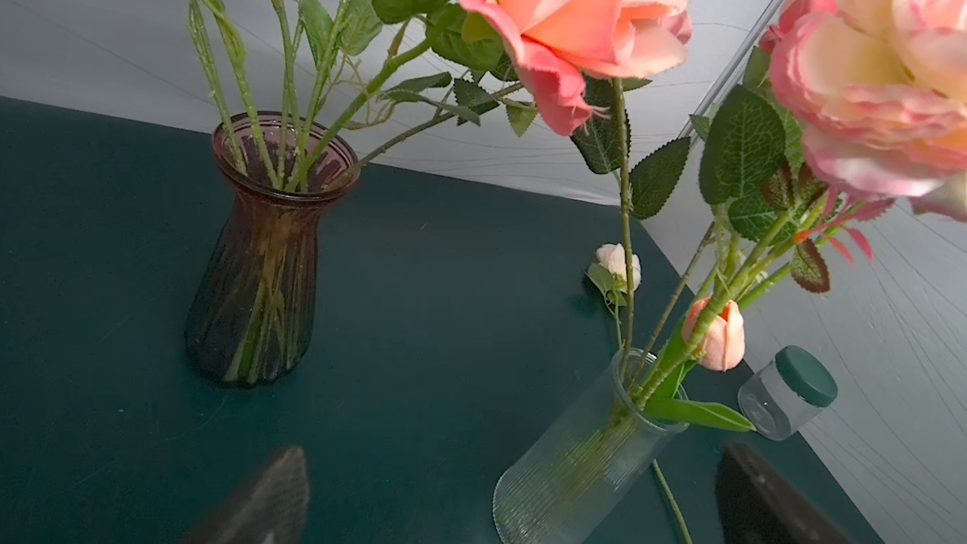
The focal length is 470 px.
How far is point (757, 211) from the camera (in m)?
0.208
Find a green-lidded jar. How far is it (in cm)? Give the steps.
Position in the image: (789, 391)
Endpoints: (753, 424), (820, 362)
Size in the image = sqrt((820 - 753)^2 + (424 - 362)^2) = 91 px
True size: about 12.6 cm
Depth = focal length * true size / size in the image = 470 * 12.6 / 91 = 65.1 cm
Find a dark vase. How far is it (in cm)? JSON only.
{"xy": [253, 309], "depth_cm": 38.0}
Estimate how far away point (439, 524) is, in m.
0.406
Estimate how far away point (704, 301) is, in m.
0.258
